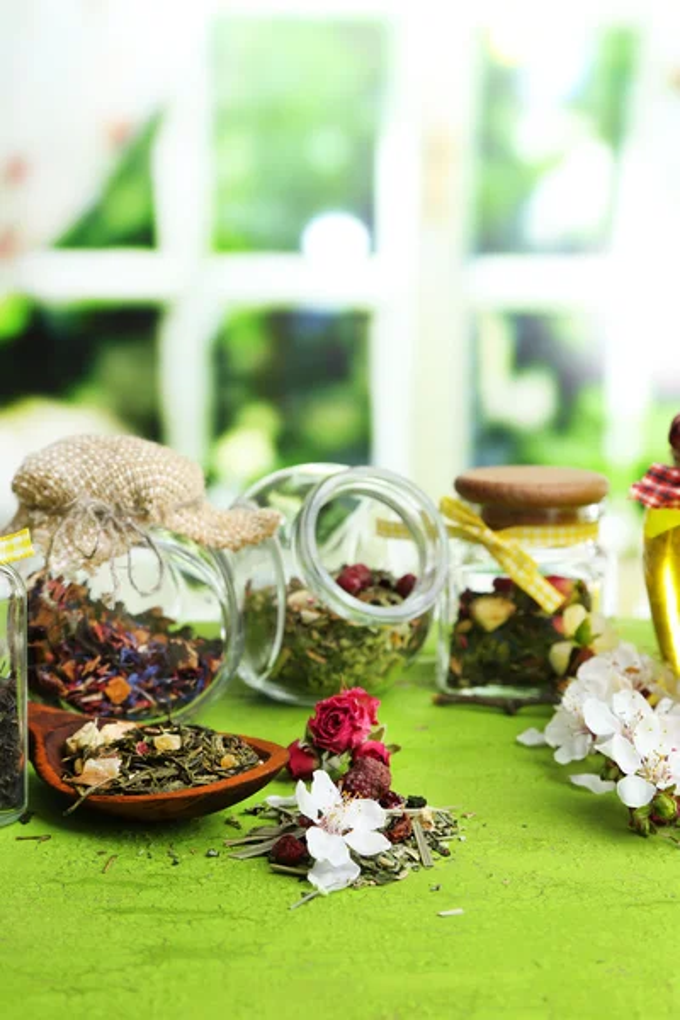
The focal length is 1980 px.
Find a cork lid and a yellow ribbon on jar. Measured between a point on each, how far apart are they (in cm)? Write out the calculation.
Cork lid: at (531, 487), depth ≈ 83.8 cm
Yellow ribbon on jar: at (507, 546), depth ≈ 84.0 cm
Difference in the image plane ≈ 2.7 cm
Depth difference = 84.0 − 83.8 = 0.2 cm
Total distance = √(difference in the image plane² + depth difference²) = √(2.7² + 0.2²) = 2.7 cm
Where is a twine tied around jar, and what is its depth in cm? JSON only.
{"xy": [111, 534], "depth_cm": 79.0}
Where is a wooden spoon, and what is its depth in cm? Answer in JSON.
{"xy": [145, 804], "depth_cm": 69.7}
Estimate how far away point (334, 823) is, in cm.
67.9
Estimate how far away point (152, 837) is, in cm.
70.7
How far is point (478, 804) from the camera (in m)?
0.74
